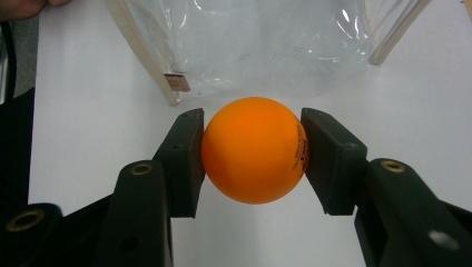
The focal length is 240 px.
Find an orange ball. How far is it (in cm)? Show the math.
Pixel: (254, 142)
Endpoints: (254, 97), (254, 203)
Size in pixels = 203 − 97 = 106 px
Real size ≈ 4.2 cm
Distance = focal length × real size ÷ size in pixels = 240 × 4.2 ÷ 106 = 9.5 cm
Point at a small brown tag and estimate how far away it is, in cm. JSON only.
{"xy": [176, 79], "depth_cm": 21.6}
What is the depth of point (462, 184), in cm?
22.3
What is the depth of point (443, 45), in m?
0.254
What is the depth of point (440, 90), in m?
0.244
